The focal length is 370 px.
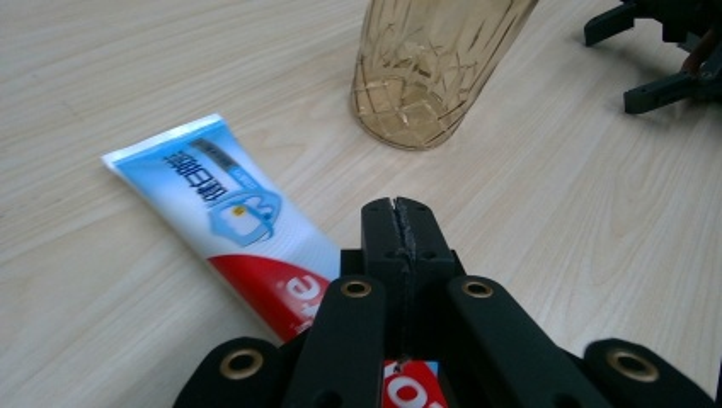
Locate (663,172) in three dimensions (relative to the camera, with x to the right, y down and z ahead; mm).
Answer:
(222, -23, 269)

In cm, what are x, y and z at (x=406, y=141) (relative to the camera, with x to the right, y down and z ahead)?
(2.6, -3.7, 21.7)

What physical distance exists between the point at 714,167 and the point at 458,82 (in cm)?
24.9

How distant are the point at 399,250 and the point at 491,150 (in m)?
0.18

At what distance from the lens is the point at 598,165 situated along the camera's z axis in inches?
10.18

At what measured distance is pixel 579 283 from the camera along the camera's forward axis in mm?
197

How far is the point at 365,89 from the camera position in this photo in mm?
207

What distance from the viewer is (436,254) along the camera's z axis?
0.08m

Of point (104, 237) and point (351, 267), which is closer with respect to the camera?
point (351, 267)

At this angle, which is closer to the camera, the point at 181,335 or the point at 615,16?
the point at 181,335

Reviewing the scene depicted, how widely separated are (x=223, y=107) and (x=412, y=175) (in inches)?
4.54

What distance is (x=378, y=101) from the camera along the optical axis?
0.21 meters

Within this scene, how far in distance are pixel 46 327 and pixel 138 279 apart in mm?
32

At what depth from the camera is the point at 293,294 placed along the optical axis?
5.22 inches

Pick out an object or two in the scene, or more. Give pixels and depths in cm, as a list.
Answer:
- tube (230, 213): 15.1 cm
- mug (426, 68): 17.9 cm

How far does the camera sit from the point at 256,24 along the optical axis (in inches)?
10.32

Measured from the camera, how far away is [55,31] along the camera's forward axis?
218mm

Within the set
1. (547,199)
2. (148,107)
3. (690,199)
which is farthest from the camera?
(690,199)
